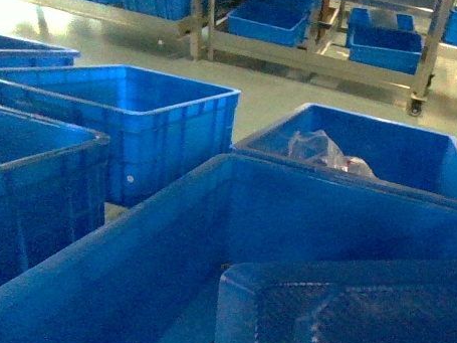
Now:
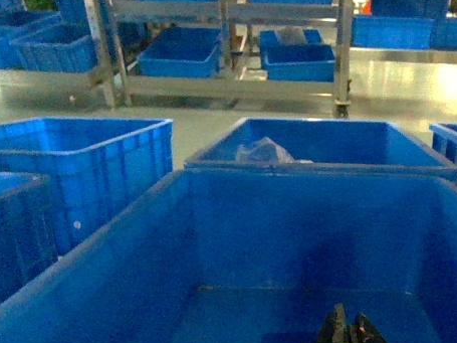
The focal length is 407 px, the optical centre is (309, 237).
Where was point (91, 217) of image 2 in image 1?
[144, 174]
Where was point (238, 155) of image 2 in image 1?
[292, 141]
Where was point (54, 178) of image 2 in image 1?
[117, 135]
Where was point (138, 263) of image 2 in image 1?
[164, 240]
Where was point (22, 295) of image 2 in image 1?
[51, 262]
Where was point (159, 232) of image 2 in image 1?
[192, 213]
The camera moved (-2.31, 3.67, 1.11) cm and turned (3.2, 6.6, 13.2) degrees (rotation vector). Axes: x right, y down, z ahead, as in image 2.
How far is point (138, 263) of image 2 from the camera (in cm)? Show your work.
Same point in image 1: (164, 240)
Lens distortion: small
With the camera's turn undone = (164, 240) rotated by (-3.2, -6.6, -13.2) degrees = (116, 304)
Parallax in y = 304 − 263 = 41 px
Pixels from centre = 304 − 237 = 67 px
Depth = (focal length × move down − pixels from centre × move ahead) ÷ parallax = (407 × 3.67 − 67 × 1.11) ÷ 41 = (1493.69 − 74.37) ÷ 41 = 1419.32 ÷ 41 = 34.6 cm
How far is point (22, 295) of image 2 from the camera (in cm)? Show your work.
Same point in image 1: (51, 262)
Lens distortion: small
With the camera's turn undone = (51, 262) rotated by (-3.2, -6.6, -13.2) degrees = (-6, 358)
Parallax in y = 358 − 295 = 63 px
Pixels from centre = 358 − 237 = 121 px
Depth = (focal length × move down − pixels from centre × move ahead) ÷ parallax = (407 × 3.67 − 121 × 1.11) ÷ 63 = (1493.69 − 134.31) ÷ 63 = 1359.38 ÷ 63 = 21.6 cm
